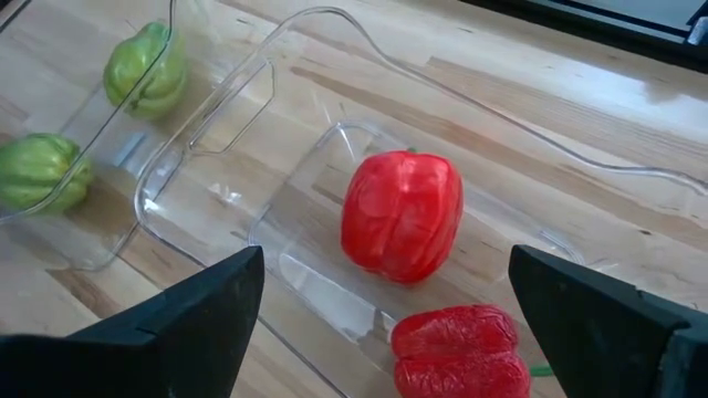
Question: How far should you strafe to line up with the green pepper at pixel <38, 156> in centimeters?
Answer: Should be 26.6 cm left.

Question: With a tolerance of 1.1 cm, is the gripper pointed at the red pepper at pixel <404, 200>? Write 1 for yes and 0 for no.
Answer: 0

Question: How far to go forward till I'm level with the green pepper at pixel <38, 156> in centimeters?
Answer: That'd be 17.9 cm.

Question: How far ahead of the fingertips is the red pepper at pixel <404, 200>, measured along the gripper's pointing direction in centimeters?
Answer: Roughly 9.9 cm.

